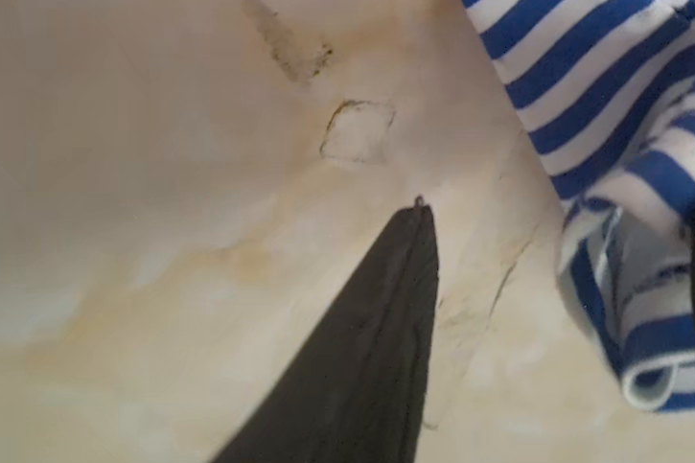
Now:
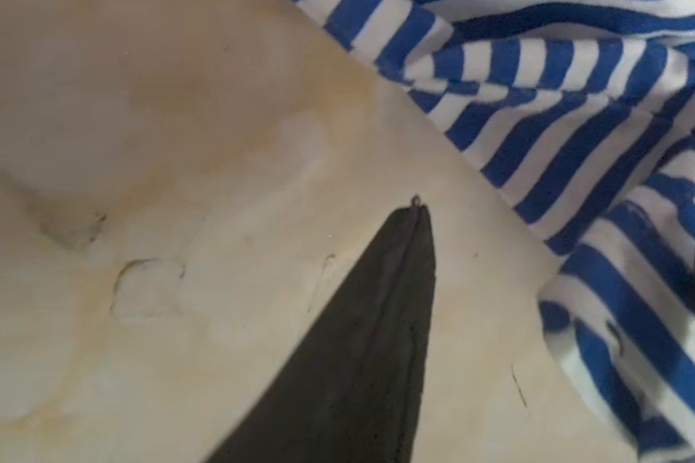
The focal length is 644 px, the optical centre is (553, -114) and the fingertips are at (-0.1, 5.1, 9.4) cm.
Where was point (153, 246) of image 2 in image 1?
[370, 89]
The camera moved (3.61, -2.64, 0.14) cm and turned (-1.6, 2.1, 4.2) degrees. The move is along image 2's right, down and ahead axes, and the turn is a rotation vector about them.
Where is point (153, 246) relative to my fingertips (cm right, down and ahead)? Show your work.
In image 1: (370, 89)
Lens distortion: small
Corrected for the turn = (370, 89) rotated by (1.6, -2.1, -4.2) degrees = (361, 85)
Shift in x = 361 − 153 = 208 px
Pixels from centre = 361 − 553 = -192 px
Depth = (focal length × move right − pixels from centre × move ahead) ÷ shift = (644 × 3.61 − (-192) × 0.14) ÷ 208 = (2324.84 − (-26.88)) ÷ 208 = 2351.72 ÷ 208 = 11.3 cm
Right of the camera ≈ -7.0 cm
Down from the camera ≈ 5.9 cm
Offset = (right, down, depth) − fingertips = (-7.0, 5.9, 11.3) − (-0.1, 5.1, 9.4) = (-6.9, 0.8, 1.9) cm
Between the fingers? no
